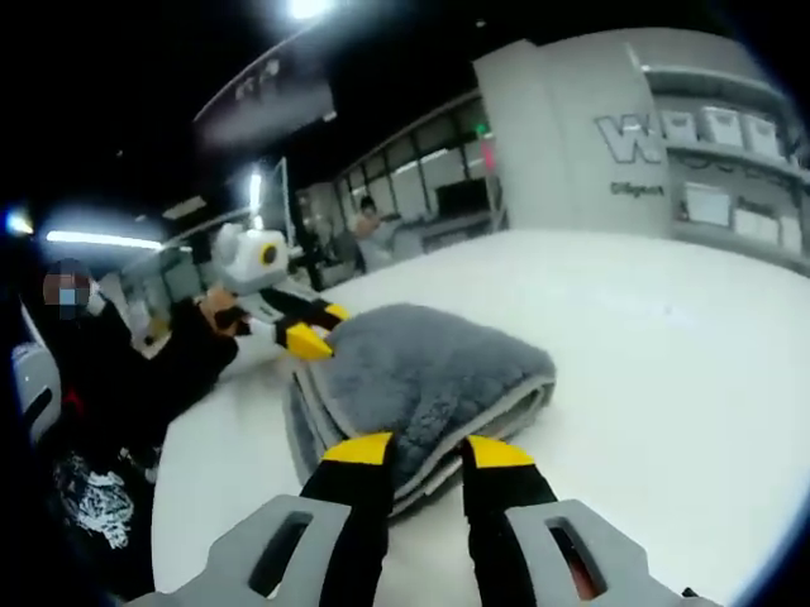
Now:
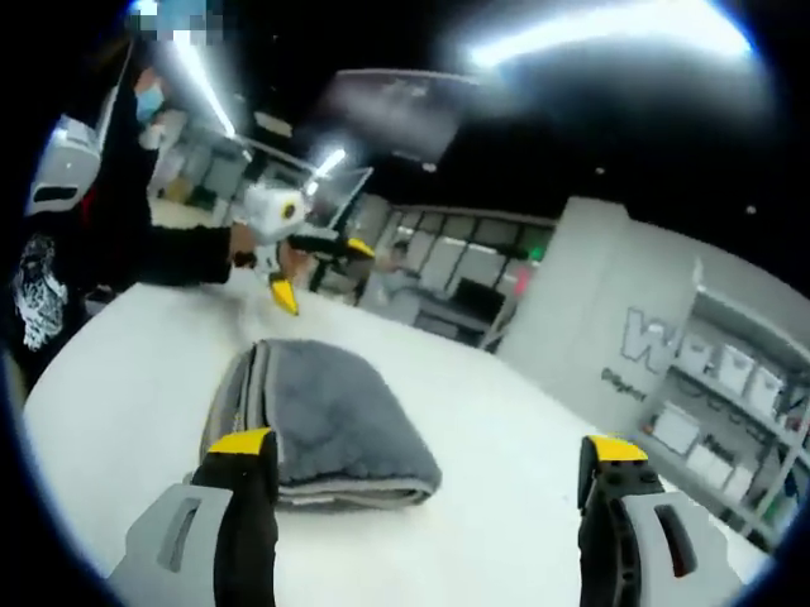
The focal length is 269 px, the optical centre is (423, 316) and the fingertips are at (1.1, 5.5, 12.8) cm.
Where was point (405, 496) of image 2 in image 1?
[530, 403]
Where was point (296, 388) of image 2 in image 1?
[354, 375]
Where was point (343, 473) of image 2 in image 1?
[453, 425]
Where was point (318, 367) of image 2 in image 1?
[362, 339]
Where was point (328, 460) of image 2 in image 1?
[427, 426]
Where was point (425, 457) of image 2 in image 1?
[523, 348]
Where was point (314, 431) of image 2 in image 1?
[396, 405]
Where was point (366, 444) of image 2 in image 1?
[458, 375]
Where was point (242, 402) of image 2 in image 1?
[313, 432]
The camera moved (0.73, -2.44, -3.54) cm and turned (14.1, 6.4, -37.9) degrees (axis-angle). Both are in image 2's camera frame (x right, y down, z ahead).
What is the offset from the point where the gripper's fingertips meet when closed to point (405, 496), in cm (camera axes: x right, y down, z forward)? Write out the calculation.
In image 1: (530, 403)
Lens distortion: too large to triangulate
Depth by eye ≈ 18.3 cm
Right of the camera ≈ -1.5 cm
Down from the camera ≈ 14.6 cm
Offset = (right, down, depth) - fingertips = (-1.5, 14.6, 18.3) - (1.1, 5.5, 12.8) = (-2.6, 9.1, 5.5) cm
Would closing now pinch that exact spot? no
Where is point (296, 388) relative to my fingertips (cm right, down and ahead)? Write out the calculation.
In image 1: (354, 375)
Lens distortion: too large to triangulate
Depth by eye ≈ 20.2 cm
Right of the camera ≈ -10.6 cm
Down from the camera ≈ 6.1 cm
Offset = (right, down, depth) - fingertips = (-10.6, 6.1, 20.2) - (1.1, 5.5, 12.8) = (-11.7, 0.6, 7.4) cm
Would closing now pinch that exact spot? no
